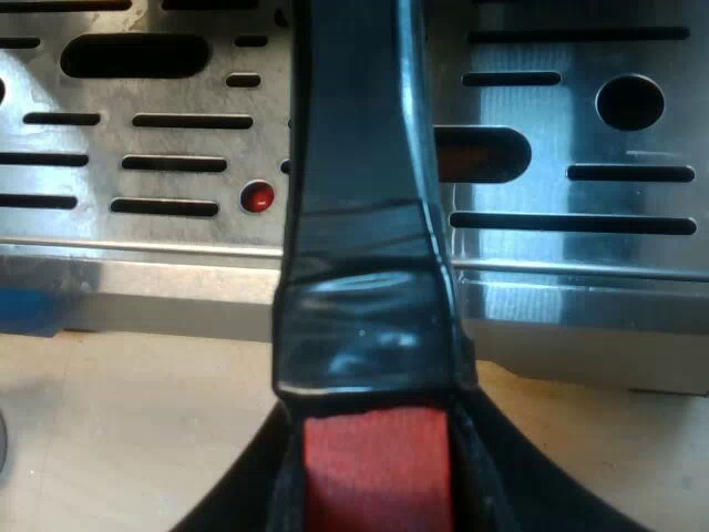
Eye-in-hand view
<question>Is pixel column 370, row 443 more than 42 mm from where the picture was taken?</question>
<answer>yes</answer>
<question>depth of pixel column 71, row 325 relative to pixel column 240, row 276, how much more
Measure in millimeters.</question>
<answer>35 mm</answer>
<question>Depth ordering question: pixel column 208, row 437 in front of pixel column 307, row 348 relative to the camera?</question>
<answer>no</answer>
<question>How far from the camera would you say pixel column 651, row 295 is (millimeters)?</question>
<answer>182 mm</answer>
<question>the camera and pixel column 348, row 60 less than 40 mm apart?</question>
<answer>no</answer>
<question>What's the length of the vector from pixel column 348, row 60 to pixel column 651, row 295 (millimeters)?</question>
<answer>119 mm</answer>
